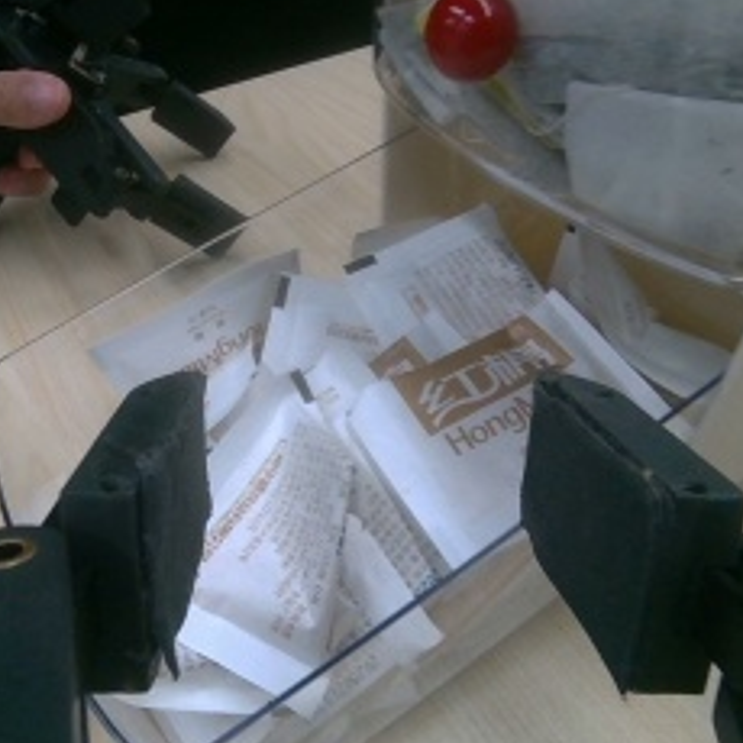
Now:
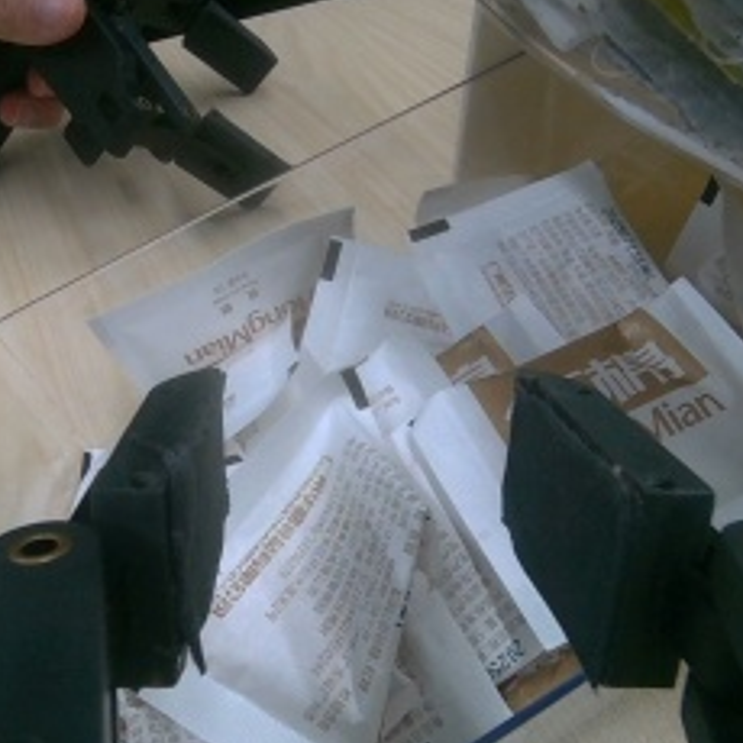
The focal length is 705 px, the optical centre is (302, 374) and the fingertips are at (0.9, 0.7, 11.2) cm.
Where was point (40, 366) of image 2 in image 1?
[41, 397]
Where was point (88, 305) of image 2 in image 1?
[78, 343]
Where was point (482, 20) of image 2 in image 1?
[389, 100]
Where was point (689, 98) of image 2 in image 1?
[524, 157]
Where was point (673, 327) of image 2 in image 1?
[548, 328]
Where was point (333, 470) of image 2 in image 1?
[287, 448]
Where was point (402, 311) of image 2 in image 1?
[341, 330]
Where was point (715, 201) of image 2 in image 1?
[575, 231]
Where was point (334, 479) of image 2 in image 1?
[288, 455]
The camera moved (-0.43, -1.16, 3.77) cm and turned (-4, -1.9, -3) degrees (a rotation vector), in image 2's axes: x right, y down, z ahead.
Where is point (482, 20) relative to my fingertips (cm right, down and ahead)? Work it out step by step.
Match in image 1: (389, 100)
Lens distortion: small
Corrected for the turn = (389, 100) rotated by (4, 1.9, 3) degrees = (432, 46)
Parallax in x = 432 − 482 = -50 px
Pixels from centre = 432 − 302 = 130 px
Depth = (focal length × move right − pixels from centre × move ahead) ÷ parallax = (705 × (-0.43) − 130 × 3.77) ÷ (-50) = (-303.15 − 490.1) ÷ (-50) = -793.25 ÷ (-50) = 15.9 cm
Right of the camera = (x − centre x) × depth ÷ focal length = (482 − 302) × 15.9 ÷ 705 = 4.1 cm
Down from the camera = (y − centre y) × depth ÷ focal length = (20 − 374) × 15.9 ÷ 705 = -8.0 cm
Offset = (right, down, depth) − fingertips = (4.1, -8.0, 15.9) − (0.9, 0.7, 11.2) = (3.2, -8.7, 4.7) cm
Between the fingers? no
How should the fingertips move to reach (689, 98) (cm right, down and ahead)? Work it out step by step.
Match in image 1: (524, 157)
Lens distortion: small
Corrected for the turn = (524, 157) rotated by (4, 1.9, 3) degrees = (569, 112)
Parallax in x = 569 − 689 = -120 px
Pixels from centre = 569 − 302 = 267 px
Depth = (focal length × move right − pixels from centre × move ahead) ÷ parallax = (705 × (-0.43) − 267 × 3.77) ÷ (-120) = (-303.15 − 1006.59) ÷ (-120) = -1309.74 ÷ (-120) = 10.9 cm
Right of the camera = (x − centre x) × depth ÷ focal length = (689 − 302) × 10.9 ÷ 705 = 6.0 cm
Down from the camera = (y − centre y) × depth ÷ focal length = (98 − 374) × 10.9 ÷ 705 = -4.3 cm
Offset = (right, down, depth) − fingertips = (6.0, -4.3, 10.9) − (0.9, 0.7, 11.2) = (5.1, -5.0, -0.3) cm
Between the fingers? no
